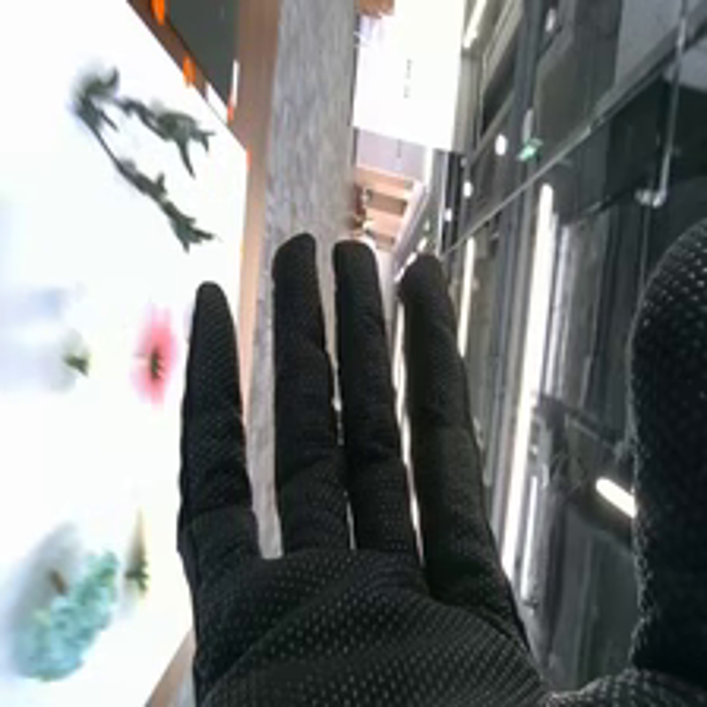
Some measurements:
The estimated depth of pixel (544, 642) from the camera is 119.8 in.
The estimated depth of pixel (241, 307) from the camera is 17.0 in.
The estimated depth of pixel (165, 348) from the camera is 11.0 in.
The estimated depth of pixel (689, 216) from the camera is 90.7 in.
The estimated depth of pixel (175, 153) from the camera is 10.9 in.
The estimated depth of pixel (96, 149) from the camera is 7.9 in.
